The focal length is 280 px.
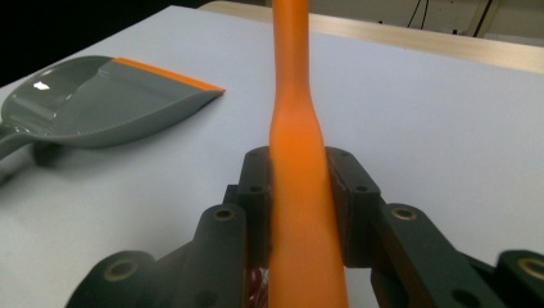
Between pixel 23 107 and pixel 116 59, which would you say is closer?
pixel 23 107

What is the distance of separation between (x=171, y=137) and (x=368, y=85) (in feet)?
0.620

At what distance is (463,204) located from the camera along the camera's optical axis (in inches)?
6.73

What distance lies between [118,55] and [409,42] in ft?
1.251

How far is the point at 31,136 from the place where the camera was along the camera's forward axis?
0.210 meters

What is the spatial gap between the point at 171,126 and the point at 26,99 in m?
0.141

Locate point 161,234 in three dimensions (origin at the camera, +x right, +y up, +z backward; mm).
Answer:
(-71, -52, -178)

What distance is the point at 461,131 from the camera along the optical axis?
0.213m

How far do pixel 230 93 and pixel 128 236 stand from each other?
6.37 inches

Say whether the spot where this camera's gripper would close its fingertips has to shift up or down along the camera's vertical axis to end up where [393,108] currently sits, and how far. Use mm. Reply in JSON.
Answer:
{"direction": "up", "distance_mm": 45}

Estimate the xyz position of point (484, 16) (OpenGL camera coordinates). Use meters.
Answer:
(0.848, 0.547, -1.102)

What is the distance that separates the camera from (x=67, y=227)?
0.621 ft

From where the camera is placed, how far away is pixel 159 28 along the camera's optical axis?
421 millimetres

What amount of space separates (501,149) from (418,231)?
0.190 m

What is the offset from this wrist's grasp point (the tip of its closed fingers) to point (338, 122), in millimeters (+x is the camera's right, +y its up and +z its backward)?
(47, 32, -122)

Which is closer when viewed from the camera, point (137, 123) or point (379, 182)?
point (379, 182)

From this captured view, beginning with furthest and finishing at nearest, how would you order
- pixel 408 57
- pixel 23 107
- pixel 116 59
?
pixel 116 59
pixel 408 57
pixel 23 107

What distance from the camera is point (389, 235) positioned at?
0.207 ft

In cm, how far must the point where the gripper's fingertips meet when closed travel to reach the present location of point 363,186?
4.0

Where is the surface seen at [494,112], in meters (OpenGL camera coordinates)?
(0.181, 0.033, -0.224)

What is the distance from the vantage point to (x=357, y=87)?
10.46 inches

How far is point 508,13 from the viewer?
1.055m

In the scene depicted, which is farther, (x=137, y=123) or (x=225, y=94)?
(x=225, y=94)

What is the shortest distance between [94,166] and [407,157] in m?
0.246

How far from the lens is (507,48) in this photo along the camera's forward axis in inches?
12.78

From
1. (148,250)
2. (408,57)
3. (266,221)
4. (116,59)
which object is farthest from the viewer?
(116,59)

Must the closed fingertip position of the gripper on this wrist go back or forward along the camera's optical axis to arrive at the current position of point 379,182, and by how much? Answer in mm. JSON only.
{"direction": "forward", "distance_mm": 76}
